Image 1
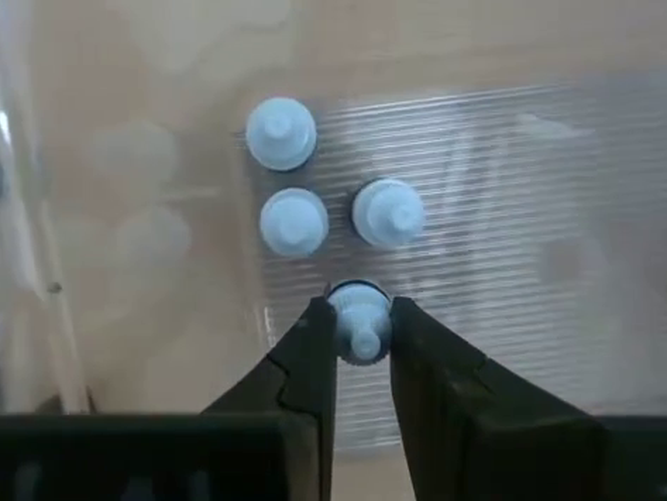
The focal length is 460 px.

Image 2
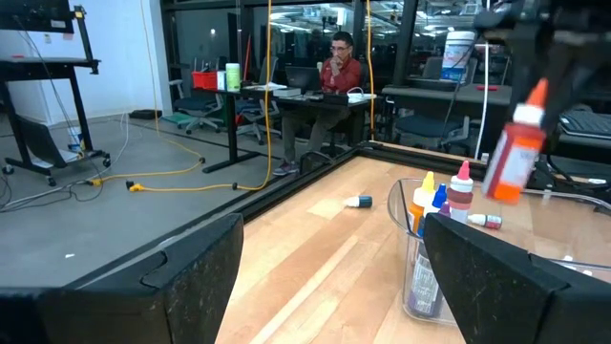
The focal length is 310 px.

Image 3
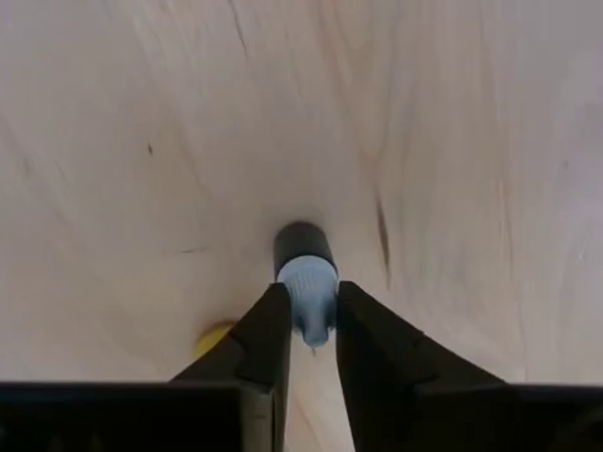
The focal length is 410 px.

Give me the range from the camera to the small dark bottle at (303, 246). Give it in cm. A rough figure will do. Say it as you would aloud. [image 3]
twelve centimetres
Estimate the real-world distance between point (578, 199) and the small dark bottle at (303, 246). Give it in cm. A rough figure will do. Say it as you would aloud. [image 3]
ten centimetres
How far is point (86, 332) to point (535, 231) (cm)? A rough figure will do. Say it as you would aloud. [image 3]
sixteen centimetres
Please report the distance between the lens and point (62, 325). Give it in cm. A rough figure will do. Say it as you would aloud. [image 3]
fourteen centimetres
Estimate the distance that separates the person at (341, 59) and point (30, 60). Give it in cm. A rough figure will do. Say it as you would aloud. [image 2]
two hundred thirty-three centimetres
